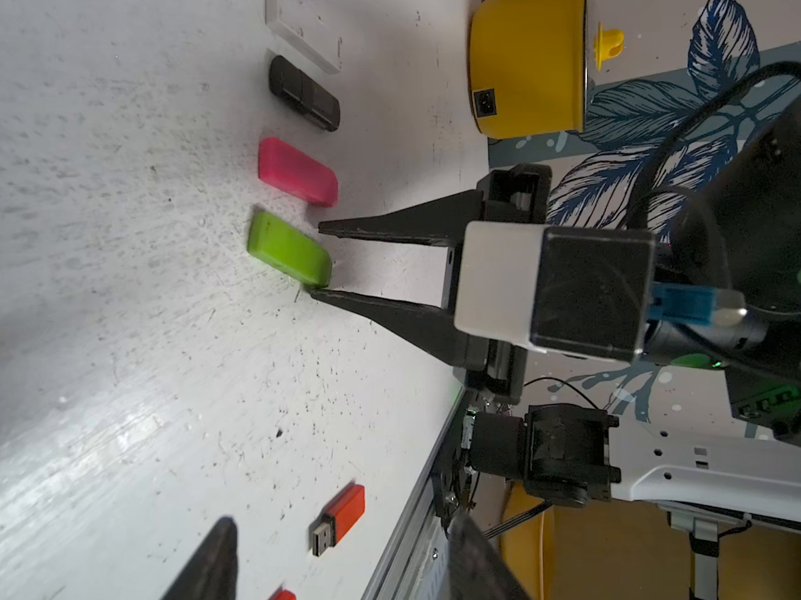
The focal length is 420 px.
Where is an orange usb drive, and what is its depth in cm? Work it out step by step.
Location: (344, 511)
Endpoints: (310, 551), (363, 487)
Span in pixels = √((363 − 310)² + (551 − 487)²) = 83 px
Physical span ≈ 5.0 cm
Distance = focal length × physical span / span in pixels = 420 × 5.0 / 83 = 25.3 cm
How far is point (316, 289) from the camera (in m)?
0.217
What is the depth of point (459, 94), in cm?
47.2
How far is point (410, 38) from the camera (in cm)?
34.0
